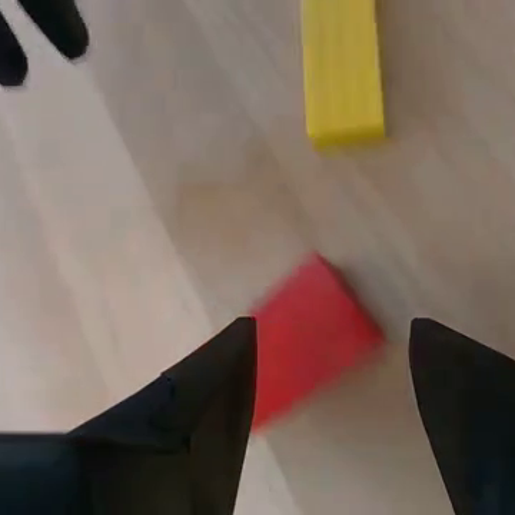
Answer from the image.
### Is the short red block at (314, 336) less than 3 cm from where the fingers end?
yes

